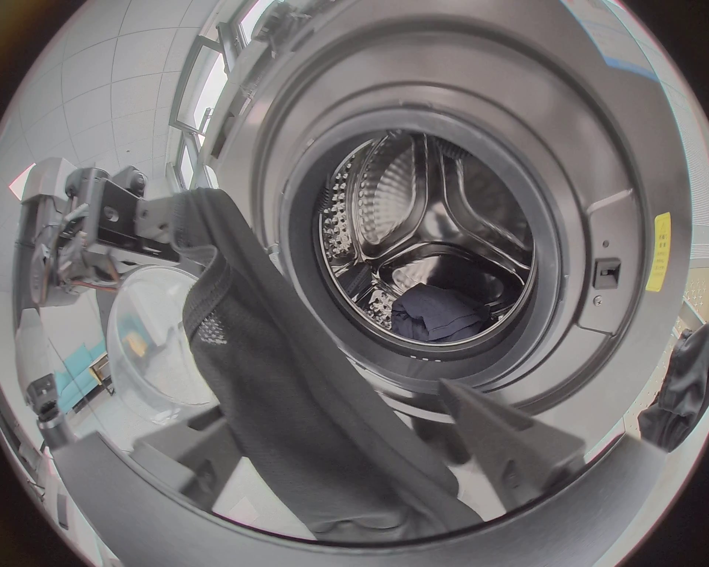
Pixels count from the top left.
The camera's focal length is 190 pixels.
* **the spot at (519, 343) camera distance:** 12.5 cm
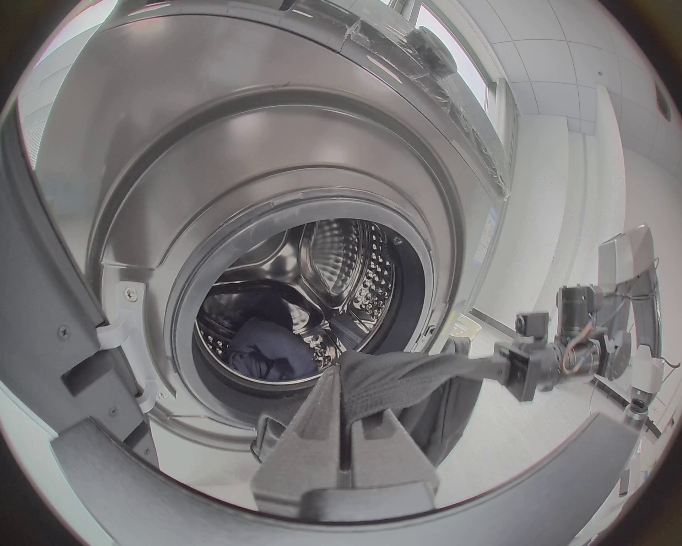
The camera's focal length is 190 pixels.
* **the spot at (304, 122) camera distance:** 9.8 cm
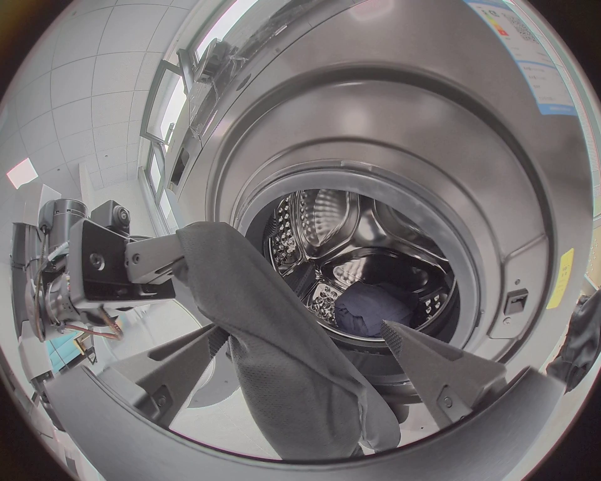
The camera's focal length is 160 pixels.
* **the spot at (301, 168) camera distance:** 12.6 cm
